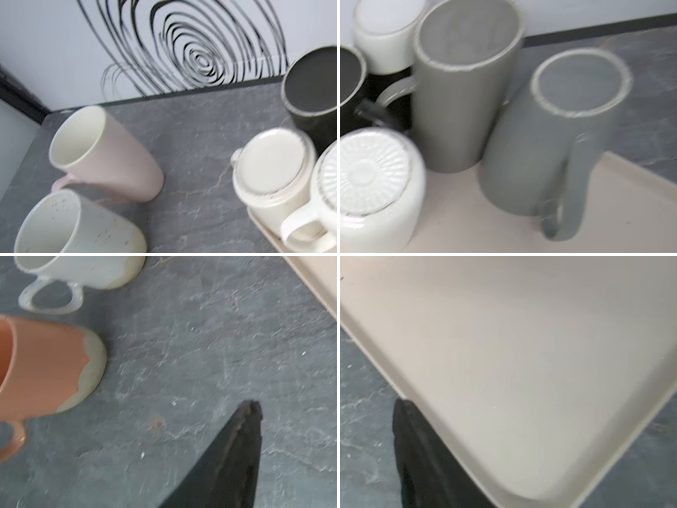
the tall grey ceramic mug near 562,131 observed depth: 0.19m
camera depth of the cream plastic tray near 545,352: 0.23m
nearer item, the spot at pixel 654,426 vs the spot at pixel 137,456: the spot at pixel 654,426
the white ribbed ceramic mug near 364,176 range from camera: 0.22m
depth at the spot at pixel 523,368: 0.23m
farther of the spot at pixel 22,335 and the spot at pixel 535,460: the spot at pixel 22,335
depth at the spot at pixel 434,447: 0.07m
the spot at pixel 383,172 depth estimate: 0.22m
